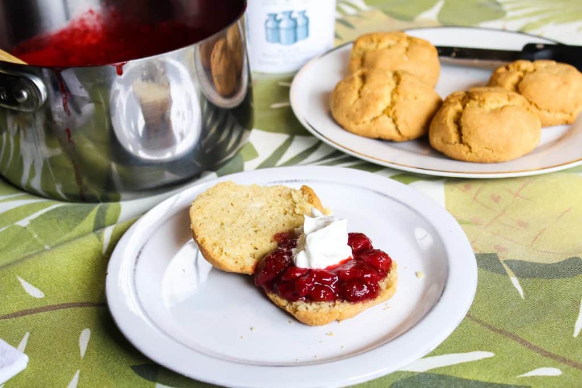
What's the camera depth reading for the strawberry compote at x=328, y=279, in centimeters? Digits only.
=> 47.1
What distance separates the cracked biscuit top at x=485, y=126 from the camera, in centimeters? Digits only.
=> 57.1
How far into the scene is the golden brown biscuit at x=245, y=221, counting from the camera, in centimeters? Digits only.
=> 52.7
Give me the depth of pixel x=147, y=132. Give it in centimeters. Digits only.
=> 54.0
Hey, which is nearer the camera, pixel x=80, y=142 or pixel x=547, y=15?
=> pixel x=80, y=142
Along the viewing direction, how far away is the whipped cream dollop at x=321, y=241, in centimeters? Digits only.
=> 47.3
